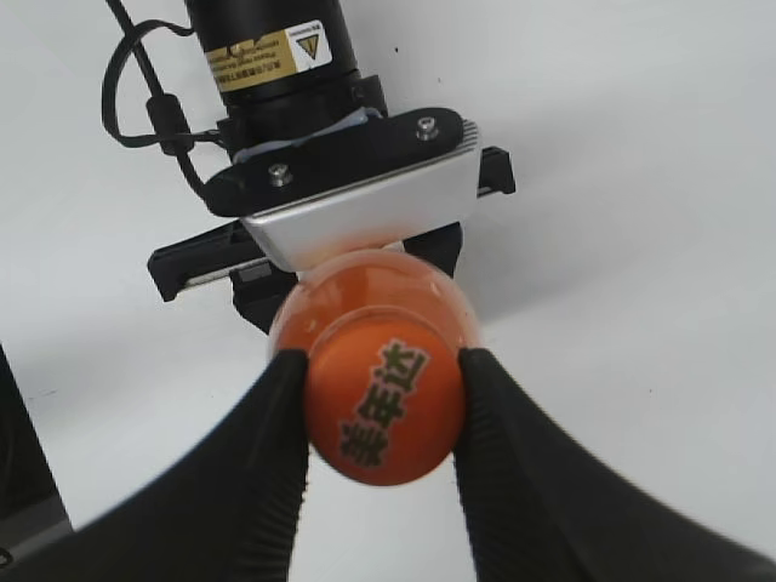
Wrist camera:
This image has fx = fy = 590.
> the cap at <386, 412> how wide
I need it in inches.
1.1
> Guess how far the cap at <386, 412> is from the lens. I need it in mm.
104
